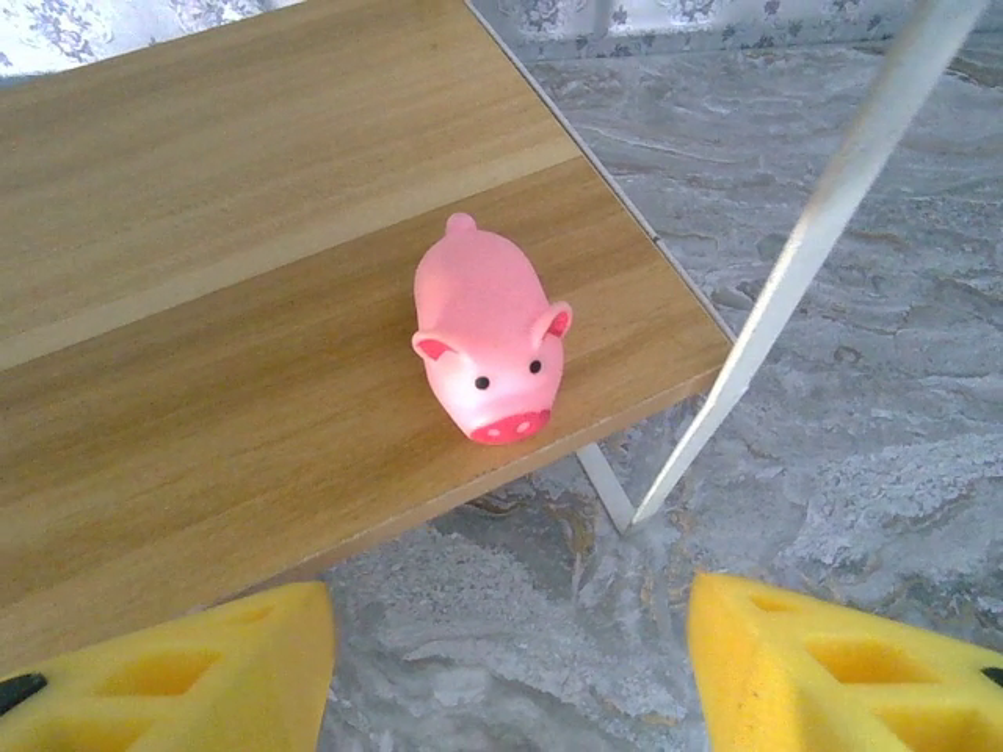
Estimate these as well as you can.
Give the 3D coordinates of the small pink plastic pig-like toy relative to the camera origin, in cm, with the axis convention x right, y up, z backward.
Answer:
(-0.3, 0.8, -12.7)
